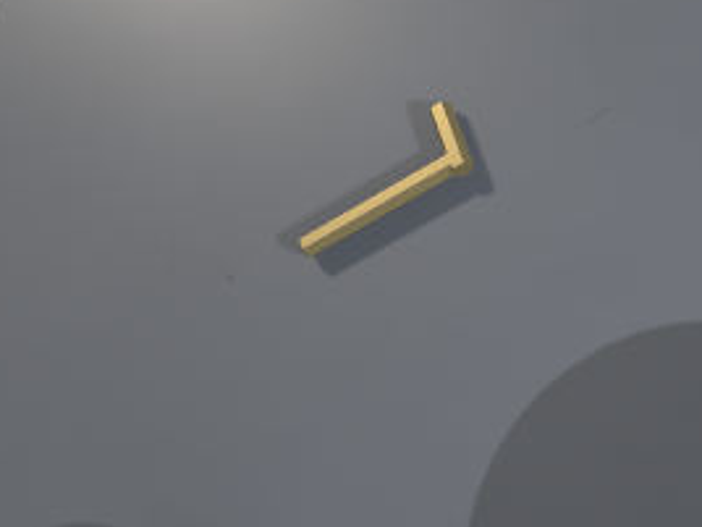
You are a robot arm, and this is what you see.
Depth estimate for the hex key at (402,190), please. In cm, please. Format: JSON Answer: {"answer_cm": 31.7}
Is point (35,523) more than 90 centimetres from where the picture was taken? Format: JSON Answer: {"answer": false}
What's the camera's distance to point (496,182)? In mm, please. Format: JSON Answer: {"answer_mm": 309}
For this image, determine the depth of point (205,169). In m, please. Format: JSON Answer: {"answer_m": 0.359}
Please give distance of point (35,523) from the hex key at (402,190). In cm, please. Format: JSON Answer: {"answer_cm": 12.6}
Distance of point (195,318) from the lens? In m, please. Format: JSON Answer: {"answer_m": 0.344}
